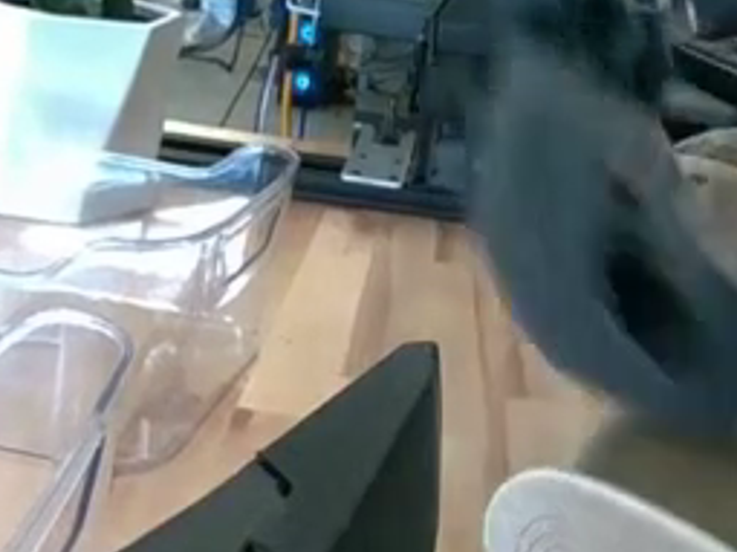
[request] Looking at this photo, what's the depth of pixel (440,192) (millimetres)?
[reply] Depth: 754 mm.
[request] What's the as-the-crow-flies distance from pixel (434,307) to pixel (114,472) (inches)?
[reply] Best guess: 9.2 in.
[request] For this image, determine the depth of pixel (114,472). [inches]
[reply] Close to 15.9 in.
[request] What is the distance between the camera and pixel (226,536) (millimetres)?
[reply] It's about 66 mm away.
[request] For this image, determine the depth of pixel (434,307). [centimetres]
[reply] Close to 57.7 cm.
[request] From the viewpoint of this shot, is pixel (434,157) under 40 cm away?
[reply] no
